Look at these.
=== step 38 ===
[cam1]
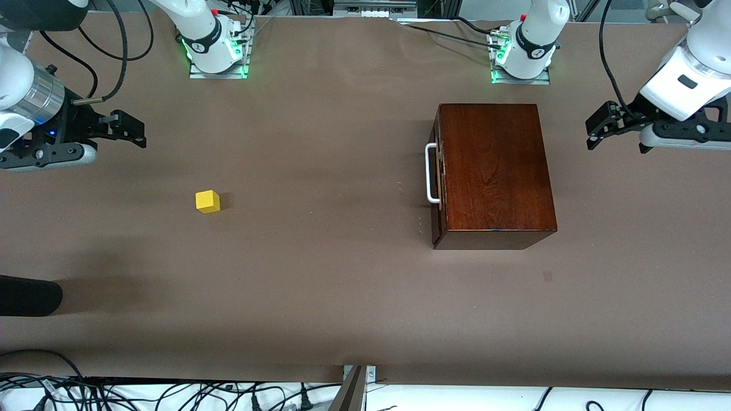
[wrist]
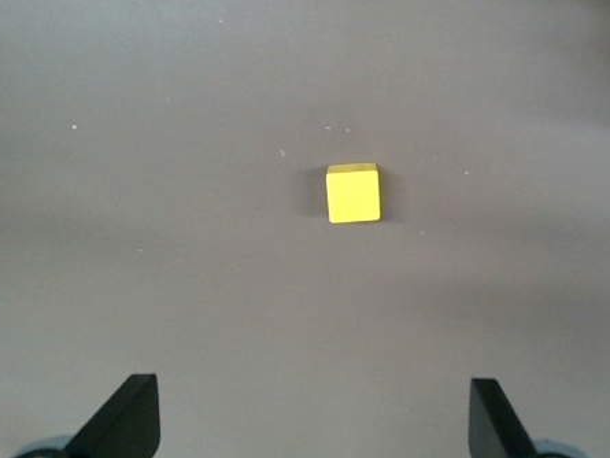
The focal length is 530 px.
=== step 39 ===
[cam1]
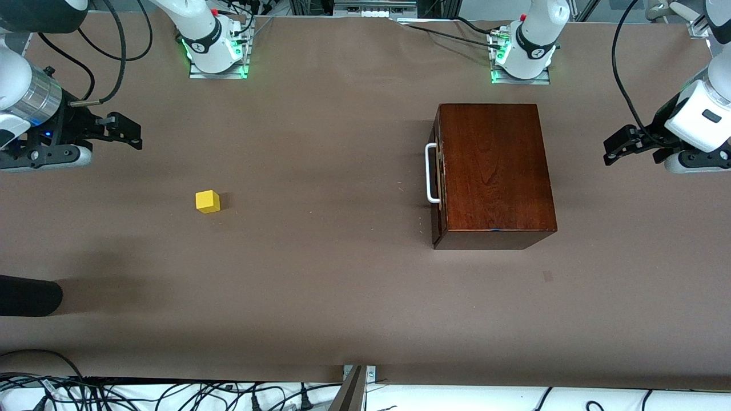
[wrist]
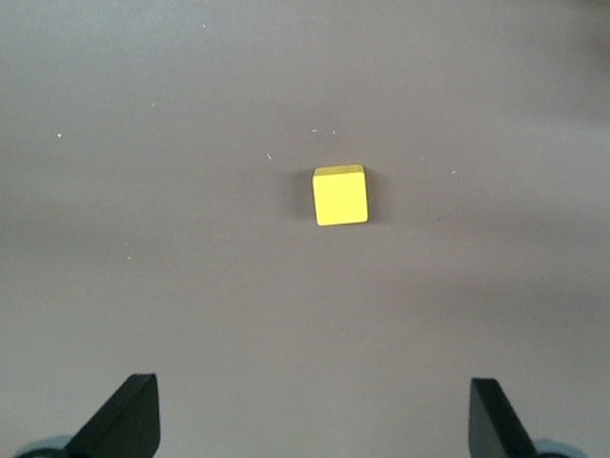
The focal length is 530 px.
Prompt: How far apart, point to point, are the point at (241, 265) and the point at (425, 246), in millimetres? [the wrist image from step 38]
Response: 201

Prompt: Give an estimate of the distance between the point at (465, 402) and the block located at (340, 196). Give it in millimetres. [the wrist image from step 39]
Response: 298

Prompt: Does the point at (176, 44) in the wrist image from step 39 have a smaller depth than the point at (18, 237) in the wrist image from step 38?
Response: yes

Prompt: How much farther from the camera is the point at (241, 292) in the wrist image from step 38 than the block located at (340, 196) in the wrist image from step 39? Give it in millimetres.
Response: 97

